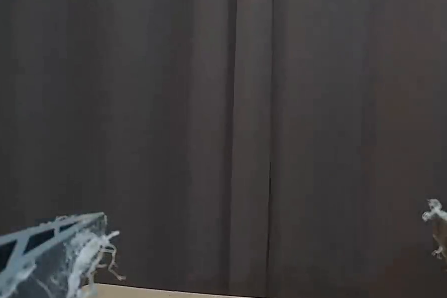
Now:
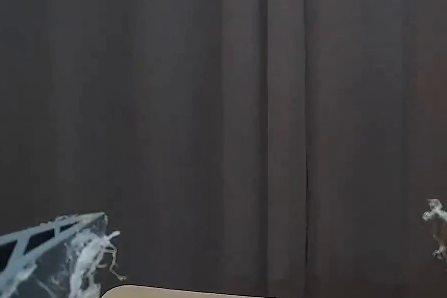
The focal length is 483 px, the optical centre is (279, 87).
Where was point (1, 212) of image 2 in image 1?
out of view
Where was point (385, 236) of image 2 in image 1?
[345, 240]
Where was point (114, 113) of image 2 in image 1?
[78, 113]
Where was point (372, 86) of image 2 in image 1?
[336, 93]
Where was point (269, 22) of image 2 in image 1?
[237, 28]
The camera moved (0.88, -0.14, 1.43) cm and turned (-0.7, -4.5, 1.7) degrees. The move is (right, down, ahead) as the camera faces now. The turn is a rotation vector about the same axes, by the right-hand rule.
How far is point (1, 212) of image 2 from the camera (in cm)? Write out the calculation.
Match in image 1: out of view, so can't triangulate
Depth ≈ 104.5 cm
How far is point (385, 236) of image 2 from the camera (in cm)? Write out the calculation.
Match in image 1: (345, 240)
Lens distortion: small
Without the rotation = (345, 240) rotated by (0.7, 4.5, -1.7) degrees = (388, 233)
Shift in x = 388 - 385 = 3 px, too small to triangulate
Depth ≈ 96.3 cm
